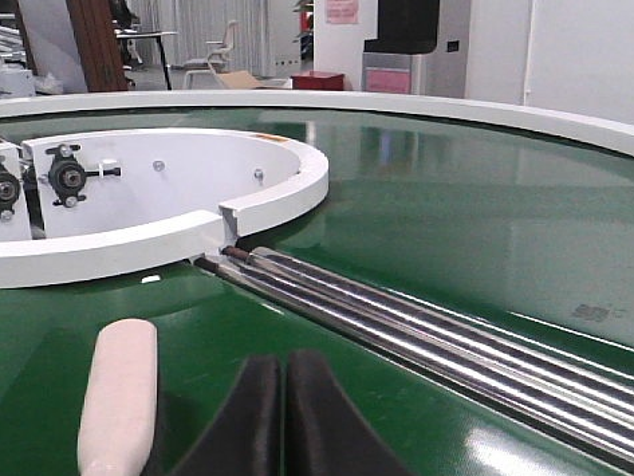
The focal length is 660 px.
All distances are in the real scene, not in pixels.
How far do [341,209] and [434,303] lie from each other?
0.283 meters

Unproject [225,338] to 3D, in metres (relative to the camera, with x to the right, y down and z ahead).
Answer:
(-0.071, 0.079, 0.515)

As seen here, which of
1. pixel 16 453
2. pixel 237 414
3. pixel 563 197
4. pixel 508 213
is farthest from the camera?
pixel 563 197

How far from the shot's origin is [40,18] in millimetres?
2062

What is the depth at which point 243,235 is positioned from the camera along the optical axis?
70.8 centimetres

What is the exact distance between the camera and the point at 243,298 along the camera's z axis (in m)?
0.587

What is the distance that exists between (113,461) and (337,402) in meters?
0.219

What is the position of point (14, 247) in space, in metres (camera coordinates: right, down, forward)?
(-0.279, 0.009, 0.599)

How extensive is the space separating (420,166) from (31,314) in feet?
2.098

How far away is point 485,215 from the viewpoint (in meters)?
0.794

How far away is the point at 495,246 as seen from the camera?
70.1cm

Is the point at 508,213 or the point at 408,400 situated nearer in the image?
the point at 408,400

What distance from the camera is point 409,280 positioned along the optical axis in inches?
24.56

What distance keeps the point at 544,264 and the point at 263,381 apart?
0.591 metres

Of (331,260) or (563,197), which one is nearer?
(331,260)

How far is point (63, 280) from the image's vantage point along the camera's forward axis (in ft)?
1.966

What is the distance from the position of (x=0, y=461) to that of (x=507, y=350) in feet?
1.134

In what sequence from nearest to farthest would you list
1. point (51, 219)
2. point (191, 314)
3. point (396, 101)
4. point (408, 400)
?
point (408, 400), point (191, 314), point (51, 219), point (396, 101)

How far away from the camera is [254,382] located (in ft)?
0.350

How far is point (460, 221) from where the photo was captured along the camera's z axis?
2.544 ft

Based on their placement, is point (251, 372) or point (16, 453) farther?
point (16, 453)

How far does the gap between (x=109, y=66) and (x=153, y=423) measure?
6.050ft

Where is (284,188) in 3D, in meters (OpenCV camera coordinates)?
(-0.038, -0.058, 0.772)
